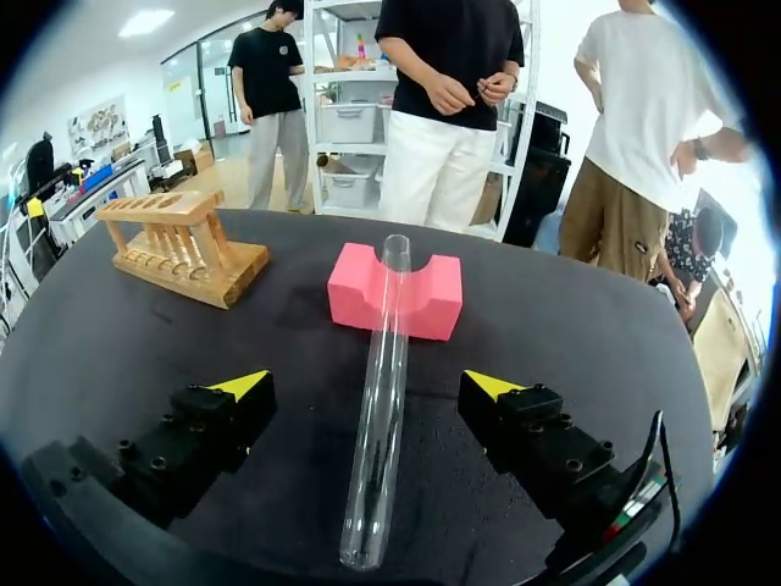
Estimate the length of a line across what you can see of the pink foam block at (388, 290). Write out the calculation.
Real size ~ 7.8 cm
Edges: (328, 283), (462, 300)
Size in the image = sqrt((462 - 328)**2 + (300 - 283)**2) = 135 px
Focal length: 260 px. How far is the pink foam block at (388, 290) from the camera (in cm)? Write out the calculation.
Distance from the camera = focal length * real size / size in the image = 260 * 7.8 / 135 = 15.0 cm
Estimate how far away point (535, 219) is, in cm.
138.0
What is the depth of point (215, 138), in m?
3.27
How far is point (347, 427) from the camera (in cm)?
12.2
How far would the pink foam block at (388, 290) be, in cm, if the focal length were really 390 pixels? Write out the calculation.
Distance from the camera = focal length * real size / size in the image = 390 * 7.8 / 135 = 22.5 cm
